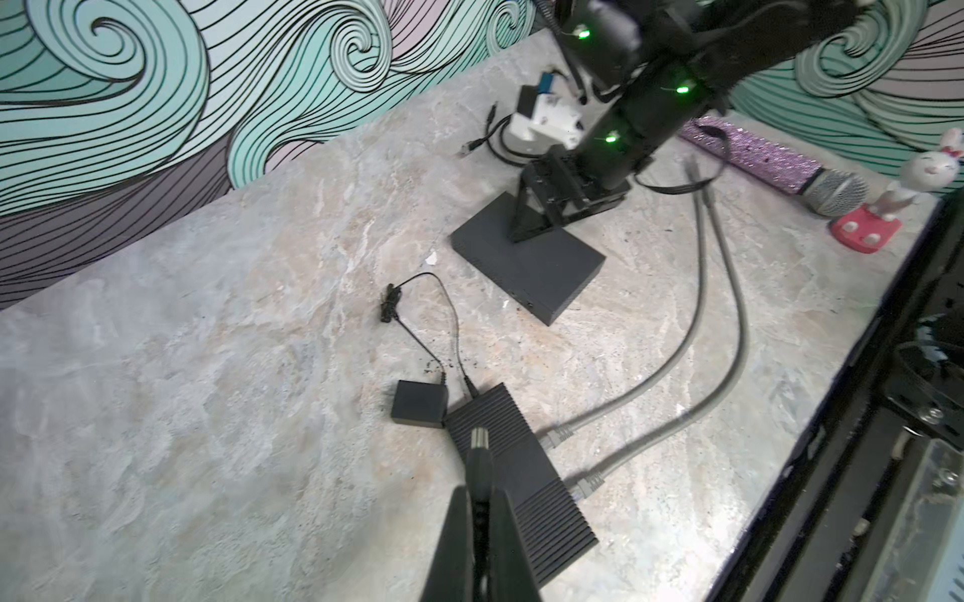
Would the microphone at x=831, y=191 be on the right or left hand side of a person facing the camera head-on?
left

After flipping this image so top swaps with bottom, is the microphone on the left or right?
right

